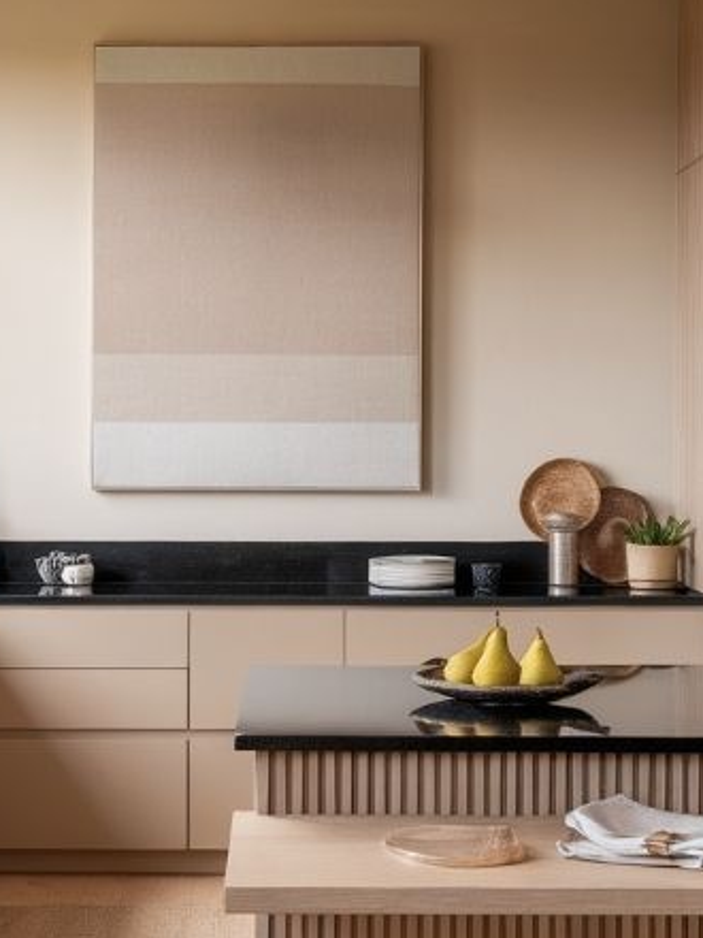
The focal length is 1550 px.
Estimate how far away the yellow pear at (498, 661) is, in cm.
257.0
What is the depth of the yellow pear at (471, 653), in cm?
262.9
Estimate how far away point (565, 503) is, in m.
4.953
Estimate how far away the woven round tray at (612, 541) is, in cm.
493.8
